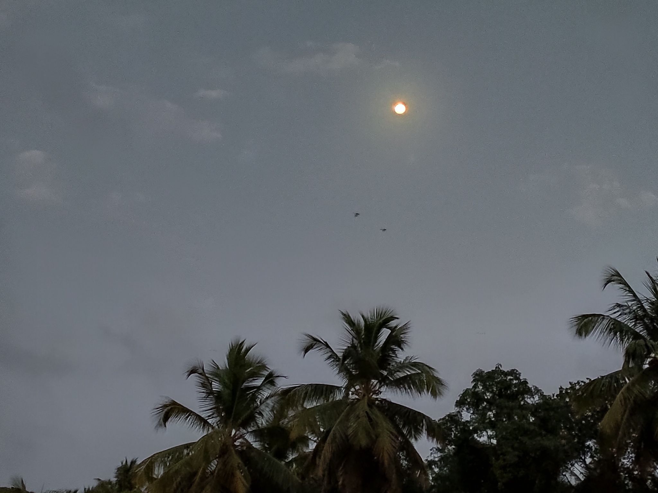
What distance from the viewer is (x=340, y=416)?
1953 cm

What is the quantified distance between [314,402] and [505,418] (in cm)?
860

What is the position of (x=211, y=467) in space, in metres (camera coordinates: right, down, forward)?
(-4.00, 7.55, 20.45)

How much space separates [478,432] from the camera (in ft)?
80.8

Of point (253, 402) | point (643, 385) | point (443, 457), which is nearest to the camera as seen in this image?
point (643, 385)

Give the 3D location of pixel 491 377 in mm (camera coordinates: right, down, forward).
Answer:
(6963, 5641, 25656)

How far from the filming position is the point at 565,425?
79.9ft

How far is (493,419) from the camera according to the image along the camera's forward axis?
80.6 ft

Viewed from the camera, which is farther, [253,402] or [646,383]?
[253,402]

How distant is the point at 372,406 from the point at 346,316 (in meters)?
3.37

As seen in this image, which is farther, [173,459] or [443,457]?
[443,457]

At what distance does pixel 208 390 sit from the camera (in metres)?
21.5

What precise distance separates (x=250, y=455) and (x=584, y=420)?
13995mm

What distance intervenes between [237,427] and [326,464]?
408cm

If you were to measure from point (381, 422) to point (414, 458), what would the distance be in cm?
175

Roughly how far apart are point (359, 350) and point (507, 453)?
7465mm

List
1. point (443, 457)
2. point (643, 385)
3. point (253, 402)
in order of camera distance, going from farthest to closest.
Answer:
point (443, 457), point (253, 402), point (643, 385)

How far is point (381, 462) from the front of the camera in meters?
18.4

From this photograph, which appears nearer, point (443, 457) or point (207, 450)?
point (207, 450)

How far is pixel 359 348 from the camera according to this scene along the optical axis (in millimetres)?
21078

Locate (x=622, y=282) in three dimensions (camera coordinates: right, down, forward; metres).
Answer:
(9.51, 1.16, 19.41)

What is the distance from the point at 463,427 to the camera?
2509 centimetres

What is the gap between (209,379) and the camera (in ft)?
71.5
